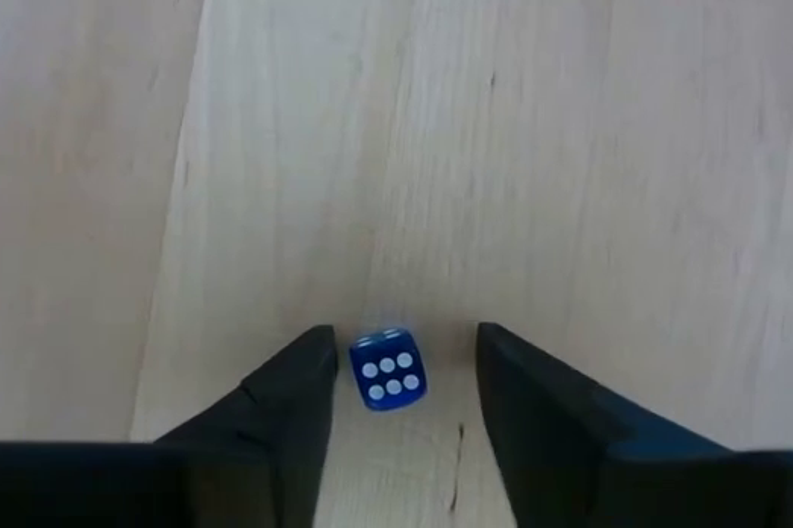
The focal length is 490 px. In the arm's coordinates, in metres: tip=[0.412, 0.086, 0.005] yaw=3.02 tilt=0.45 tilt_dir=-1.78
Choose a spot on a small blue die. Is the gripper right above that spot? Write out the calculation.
Small blue die: pixel (385, 358)
Spot straight below the gripper: (397, 346)
Error right in the picture ≈ -0.004 m
Error up in the picture ≈ -0.001 m
Picture right, in the arm's axes = (cos(yaw), sin(yaw)) = (cos(3.02), sin(3.02)) = (-0.993, 0.121)
Picture up, in the arm's axes = (-sin(yaw), cos(yaw)) = (-0.121, -0.993)
Move = error right × picture right + error up × picture up = -0.004 × (-0.993, 0.121) + (-0.001) × (-0.121, -0.993) = (0.004, 0.001) m
Target = tip + move = (0.412, 0.086) + (0.004, 0.001) = (0.416, 0.087) m
Length of the move = √(0.004² + 0.001²) = 0.004 m
Lined up (within 0.02 m)? 0.004 < 0.02, so yes
